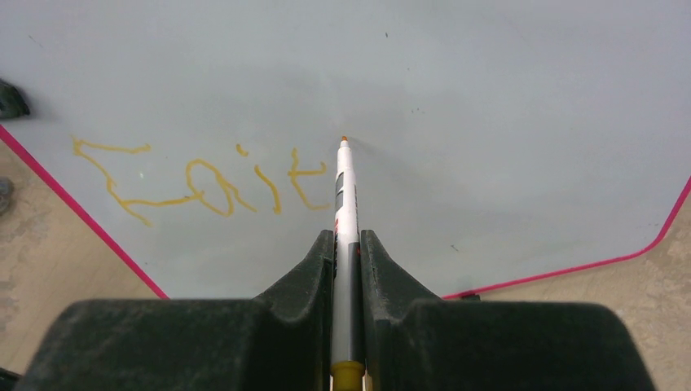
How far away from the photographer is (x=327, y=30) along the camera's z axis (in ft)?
0.535

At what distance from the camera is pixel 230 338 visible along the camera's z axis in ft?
0.110

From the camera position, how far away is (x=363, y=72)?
0.583 ft

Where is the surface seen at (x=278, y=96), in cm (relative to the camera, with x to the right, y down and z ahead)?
(-3.8, -5.4, 18.2)

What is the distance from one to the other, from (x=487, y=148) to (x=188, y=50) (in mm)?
173

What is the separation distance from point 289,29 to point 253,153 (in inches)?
2.83

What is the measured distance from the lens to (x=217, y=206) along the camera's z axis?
0.741 feet

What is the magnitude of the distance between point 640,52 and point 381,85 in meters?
0.140

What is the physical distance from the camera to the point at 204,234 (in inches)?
9.48

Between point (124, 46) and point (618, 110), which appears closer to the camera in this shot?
point (124, 46)

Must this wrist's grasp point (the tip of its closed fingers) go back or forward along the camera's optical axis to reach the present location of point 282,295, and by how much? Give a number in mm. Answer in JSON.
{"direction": "back", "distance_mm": 69}

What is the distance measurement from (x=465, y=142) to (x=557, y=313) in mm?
191

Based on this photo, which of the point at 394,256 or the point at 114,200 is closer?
the point at 114,200

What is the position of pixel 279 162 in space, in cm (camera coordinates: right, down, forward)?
(-4.3, -2.3, 20.9)

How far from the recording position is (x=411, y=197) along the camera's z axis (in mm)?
237

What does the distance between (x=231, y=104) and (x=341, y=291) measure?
0.123m

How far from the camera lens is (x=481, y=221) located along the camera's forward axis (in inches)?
10.27

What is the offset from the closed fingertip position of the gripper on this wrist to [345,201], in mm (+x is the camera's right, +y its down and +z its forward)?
(-2, -15, 8)

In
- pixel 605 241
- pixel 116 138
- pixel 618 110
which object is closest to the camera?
pixel 116 138

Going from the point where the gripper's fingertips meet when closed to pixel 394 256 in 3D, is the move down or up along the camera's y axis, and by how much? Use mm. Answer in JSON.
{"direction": "down", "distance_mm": 27}

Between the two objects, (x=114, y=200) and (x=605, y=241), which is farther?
(x=605, y=241)

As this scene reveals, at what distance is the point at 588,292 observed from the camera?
0.334m

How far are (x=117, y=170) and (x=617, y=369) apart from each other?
236 millimetres

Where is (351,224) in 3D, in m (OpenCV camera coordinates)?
(0.000, 0.009, 0.144)

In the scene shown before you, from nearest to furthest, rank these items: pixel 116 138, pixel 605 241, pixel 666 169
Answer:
pixel 116 138 → pixel 666 169 → pixel 605 241

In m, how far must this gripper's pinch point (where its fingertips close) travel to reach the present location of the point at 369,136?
0.076

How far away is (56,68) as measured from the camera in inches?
6.40
